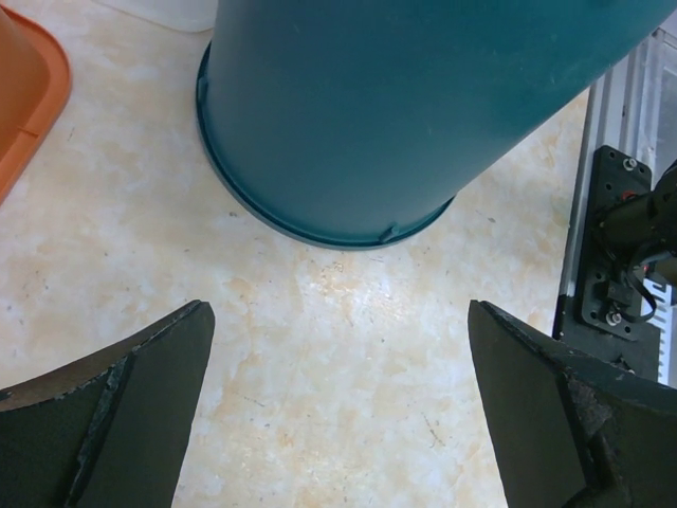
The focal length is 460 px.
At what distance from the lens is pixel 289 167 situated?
28.6cm

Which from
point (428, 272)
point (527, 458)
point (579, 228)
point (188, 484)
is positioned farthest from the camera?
point (579, 228)

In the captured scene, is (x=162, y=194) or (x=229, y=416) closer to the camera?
(x=229, y=416)

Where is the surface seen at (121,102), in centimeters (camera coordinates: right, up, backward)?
(-16.6, 11.6, -34.7)

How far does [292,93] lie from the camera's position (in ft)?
0.760

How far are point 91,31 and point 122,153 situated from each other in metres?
0.106

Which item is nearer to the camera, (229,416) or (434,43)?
(434,43)

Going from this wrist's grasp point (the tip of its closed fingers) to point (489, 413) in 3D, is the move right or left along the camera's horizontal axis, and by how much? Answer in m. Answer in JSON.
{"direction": "right", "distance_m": 0.043}

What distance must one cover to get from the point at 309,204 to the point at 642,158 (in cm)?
41.3

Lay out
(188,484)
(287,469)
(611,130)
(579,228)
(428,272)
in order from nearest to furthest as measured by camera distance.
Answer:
(188,484) < (287,469) < (428,272) < (579,228) < (611,130)

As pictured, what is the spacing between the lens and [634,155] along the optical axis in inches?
19.81

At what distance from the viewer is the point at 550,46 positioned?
0.543 ft

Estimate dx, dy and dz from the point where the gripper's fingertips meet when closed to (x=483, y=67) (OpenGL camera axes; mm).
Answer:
(56, 92, -27)

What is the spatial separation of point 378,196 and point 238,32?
0.404 ft

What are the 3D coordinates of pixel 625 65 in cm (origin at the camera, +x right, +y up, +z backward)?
(34.3, 22.6, -54.0)

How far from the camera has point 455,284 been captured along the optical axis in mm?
399

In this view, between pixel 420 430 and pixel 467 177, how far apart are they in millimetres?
201

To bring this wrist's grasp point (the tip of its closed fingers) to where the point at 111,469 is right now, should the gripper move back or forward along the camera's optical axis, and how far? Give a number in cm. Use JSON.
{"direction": "back", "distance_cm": 6.6}

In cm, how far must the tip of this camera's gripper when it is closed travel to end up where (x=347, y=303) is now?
21.7

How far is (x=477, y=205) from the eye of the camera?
426mm

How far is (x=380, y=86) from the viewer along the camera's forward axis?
19.9 centimetres

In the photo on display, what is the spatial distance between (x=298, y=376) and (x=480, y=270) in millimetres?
189

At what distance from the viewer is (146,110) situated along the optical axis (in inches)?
13.86

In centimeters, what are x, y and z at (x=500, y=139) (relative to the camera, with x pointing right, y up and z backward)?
(8.3, 5.9, -23.2)

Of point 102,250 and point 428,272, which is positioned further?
point 428,272

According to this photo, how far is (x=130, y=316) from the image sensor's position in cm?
31.4

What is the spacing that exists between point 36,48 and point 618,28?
372mm
